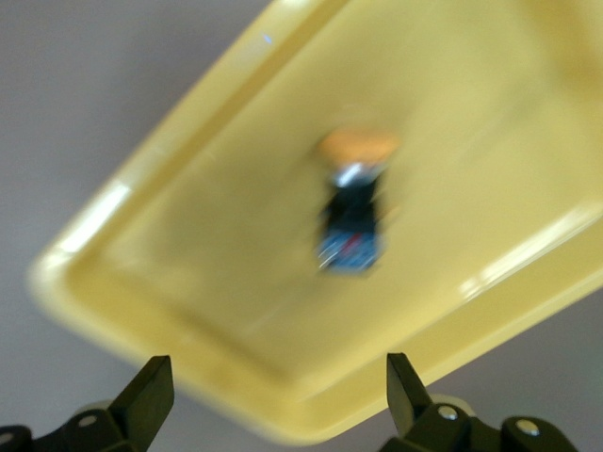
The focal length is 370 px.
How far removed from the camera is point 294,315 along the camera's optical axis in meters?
0.276

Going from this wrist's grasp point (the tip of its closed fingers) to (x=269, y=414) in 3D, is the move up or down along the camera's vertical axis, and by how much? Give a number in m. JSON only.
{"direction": "down", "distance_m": 0.094}

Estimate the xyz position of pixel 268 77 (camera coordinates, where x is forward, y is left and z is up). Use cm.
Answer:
(19.0, 1.8, 7.8)

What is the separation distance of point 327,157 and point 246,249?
8.1 centimetres

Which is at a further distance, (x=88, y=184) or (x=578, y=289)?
(x=578, y=289)

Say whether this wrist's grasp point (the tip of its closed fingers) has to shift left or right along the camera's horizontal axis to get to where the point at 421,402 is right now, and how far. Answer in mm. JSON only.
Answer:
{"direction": "right", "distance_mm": 48}

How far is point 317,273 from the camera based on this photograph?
258 mm

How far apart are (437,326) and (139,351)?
0.221m

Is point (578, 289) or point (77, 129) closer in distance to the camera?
point (77, 129)

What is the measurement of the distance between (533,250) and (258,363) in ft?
0.745

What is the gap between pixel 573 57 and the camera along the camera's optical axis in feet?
0.618

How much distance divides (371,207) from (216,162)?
0.307 feet

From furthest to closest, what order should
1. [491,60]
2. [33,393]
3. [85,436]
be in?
[33,393]
[491,60]
[85,436]

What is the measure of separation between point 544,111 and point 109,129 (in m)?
0.247

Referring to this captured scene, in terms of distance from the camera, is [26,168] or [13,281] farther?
[13,281]

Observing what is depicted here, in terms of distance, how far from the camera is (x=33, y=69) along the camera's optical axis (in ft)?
0.597

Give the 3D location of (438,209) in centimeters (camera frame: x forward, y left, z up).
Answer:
(23.8, -8.8, 1.2)

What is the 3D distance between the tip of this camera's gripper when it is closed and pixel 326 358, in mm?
150

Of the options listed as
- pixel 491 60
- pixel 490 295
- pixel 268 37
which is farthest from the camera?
pixel 490 295

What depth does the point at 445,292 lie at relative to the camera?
0.899 feet

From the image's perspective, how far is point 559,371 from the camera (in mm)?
324

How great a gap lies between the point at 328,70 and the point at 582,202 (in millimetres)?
194

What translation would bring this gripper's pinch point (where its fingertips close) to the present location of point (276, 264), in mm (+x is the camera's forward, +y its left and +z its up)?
(88, 8, 35)

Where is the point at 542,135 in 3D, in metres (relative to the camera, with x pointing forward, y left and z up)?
(0.217, -0.143, 0.056)

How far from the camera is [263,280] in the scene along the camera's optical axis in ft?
0.847

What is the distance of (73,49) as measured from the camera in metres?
0.179

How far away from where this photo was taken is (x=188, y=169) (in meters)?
0.213
